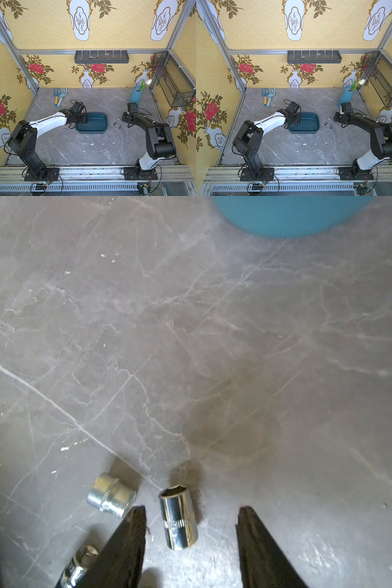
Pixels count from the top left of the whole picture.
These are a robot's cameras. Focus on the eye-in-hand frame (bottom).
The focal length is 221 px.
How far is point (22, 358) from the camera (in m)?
0.16
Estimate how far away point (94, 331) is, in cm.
14.9
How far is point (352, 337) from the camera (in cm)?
11.4
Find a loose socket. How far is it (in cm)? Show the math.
Pixel: (177, 532)
Endpoints: (163, 520), (195, 515)
Span in the image = √((195 − 163)² + (520 − 515)²) = 32 px
Actual span ≈ 1.8 cm
Depth = focal length × actual span / span in the image = 221 × 1.8 / 32 = 12.4 cm
